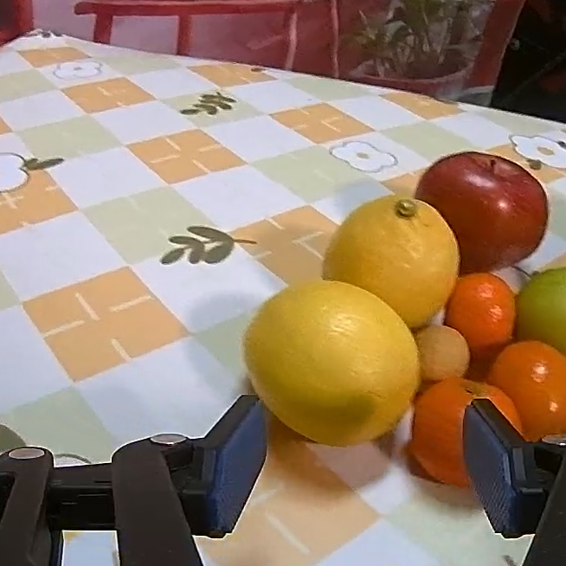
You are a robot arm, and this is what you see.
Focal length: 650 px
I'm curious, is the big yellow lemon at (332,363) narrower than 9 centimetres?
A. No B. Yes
B
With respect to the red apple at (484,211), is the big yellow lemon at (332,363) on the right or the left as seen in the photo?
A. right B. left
B
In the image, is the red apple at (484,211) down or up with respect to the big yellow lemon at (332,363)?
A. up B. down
A
